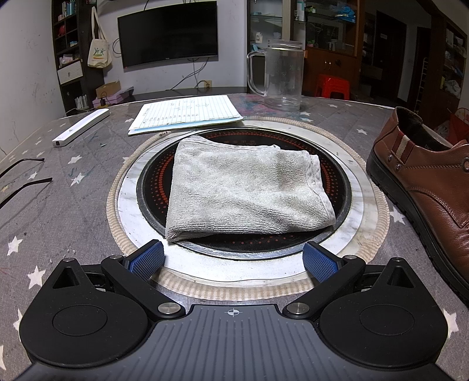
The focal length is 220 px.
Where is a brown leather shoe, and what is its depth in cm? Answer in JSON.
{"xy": [416, 167], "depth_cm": 14.9}
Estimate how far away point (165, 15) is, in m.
1.573
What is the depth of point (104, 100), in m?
1.809
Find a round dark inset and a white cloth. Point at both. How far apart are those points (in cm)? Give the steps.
Round dark inset: at (154, 185), depth ≈ 21.8 cm
White cloth: at (225, 188), depth ≈ 19.8 cm
Difference in the image plane ≈ 7.6 cm
Depth difference = 21.8 - 19.8 = 2.0 cm
Total distance = √(difference in the image plane² + depth difference²) = √(7.6² + 2.0²) = 7.9 cm
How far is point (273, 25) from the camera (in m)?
1.508
